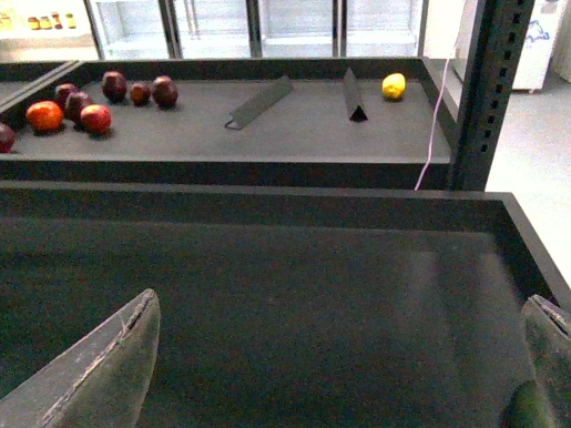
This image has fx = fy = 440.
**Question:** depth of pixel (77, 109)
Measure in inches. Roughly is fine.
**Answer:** approx. 47in

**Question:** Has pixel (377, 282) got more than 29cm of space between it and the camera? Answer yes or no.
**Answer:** yes

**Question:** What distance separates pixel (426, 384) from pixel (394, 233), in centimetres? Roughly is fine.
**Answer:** approx. 30cm

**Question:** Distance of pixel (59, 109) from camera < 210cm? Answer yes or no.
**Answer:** yes

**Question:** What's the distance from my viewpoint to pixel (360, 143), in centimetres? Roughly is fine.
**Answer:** approx. 103cm

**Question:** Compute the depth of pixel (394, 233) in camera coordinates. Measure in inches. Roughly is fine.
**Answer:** approx. 30in

